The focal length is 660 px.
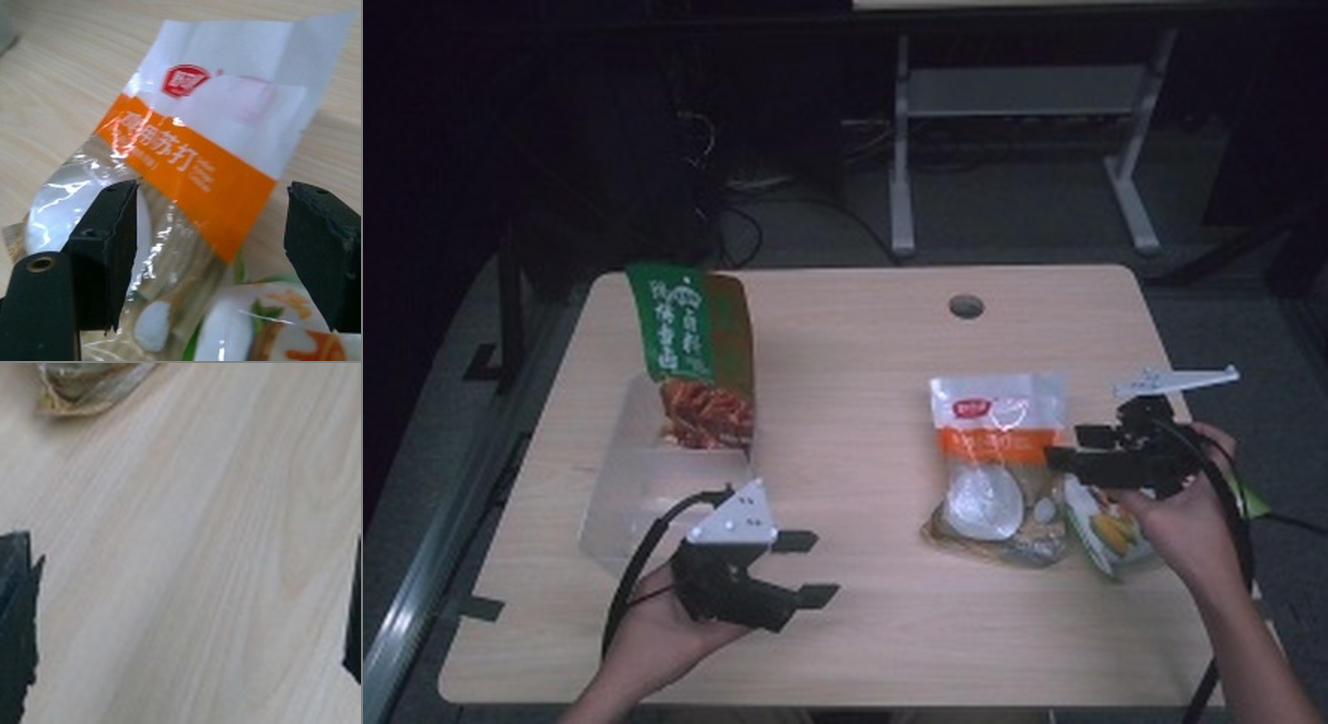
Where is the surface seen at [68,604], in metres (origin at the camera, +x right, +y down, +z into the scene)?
(-0.035, 0.019, 0.204)

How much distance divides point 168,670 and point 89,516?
6.1 cm

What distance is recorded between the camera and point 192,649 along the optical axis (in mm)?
203

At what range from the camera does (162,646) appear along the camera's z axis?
0.201m

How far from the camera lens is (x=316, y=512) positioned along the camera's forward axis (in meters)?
0.239

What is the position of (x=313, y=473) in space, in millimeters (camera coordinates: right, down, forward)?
(49, -26, 249)

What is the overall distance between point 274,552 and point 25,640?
143 mm

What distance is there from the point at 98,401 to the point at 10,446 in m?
0.038

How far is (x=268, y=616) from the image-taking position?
21.3 cm

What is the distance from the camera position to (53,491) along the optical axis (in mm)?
226

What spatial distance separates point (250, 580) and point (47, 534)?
0.069 meters

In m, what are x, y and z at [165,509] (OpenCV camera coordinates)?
(-0.006, -0.012, 0.229)

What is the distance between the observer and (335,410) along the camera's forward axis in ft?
0.884

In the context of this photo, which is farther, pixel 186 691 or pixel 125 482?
pixel 125 482

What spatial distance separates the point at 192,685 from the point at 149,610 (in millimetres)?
27

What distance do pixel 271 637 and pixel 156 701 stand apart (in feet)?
0.140

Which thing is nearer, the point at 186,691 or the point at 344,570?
the point at 186,691

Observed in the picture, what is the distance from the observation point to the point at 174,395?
0.261 metres

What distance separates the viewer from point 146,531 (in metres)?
0.224

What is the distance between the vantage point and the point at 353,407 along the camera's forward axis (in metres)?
0.272
